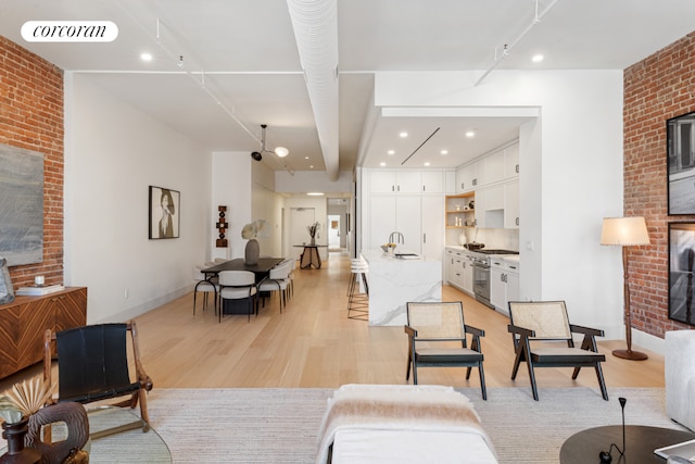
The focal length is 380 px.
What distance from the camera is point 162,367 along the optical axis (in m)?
3.78

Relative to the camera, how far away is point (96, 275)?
504 cm

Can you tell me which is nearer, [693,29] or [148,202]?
[693,29]

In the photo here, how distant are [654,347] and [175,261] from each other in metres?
7.51

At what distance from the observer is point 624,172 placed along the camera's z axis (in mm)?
4609

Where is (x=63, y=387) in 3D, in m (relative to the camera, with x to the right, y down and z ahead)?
(-1.77, 0.97, 2.36)

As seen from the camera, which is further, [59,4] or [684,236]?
[684,236]

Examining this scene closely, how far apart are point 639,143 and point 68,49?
21.1ft

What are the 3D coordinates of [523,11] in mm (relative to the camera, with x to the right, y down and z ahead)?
(1549, -1935, 3334)

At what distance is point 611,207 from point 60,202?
668 cm

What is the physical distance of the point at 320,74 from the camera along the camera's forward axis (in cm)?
354

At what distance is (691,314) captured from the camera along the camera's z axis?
377cm

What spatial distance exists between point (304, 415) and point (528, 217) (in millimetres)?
3724

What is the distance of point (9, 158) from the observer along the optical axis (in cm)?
387

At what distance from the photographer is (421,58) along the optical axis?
167 inches

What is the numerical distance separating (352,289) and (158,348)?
385cm

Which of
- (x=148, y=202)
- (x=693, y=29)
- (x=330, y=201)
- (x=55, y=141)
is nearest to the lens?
(x=693, y=29)

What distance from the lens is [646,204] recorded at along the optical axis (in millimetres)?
4297

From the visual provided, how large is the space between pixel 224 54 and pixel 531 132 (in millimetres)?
3821

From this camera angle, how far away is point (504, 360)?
13.3ft

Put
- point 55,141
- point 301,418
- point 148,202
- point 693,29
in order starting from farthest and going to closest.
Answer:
1. point 148,202
2. point 55,141
3. point 693,29
4. point 301,418

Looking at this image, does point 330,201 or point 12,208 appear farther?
point 330,201

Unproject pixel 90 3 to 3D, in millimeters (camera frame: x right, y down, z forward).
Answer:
(-2184, -1939, 3230)
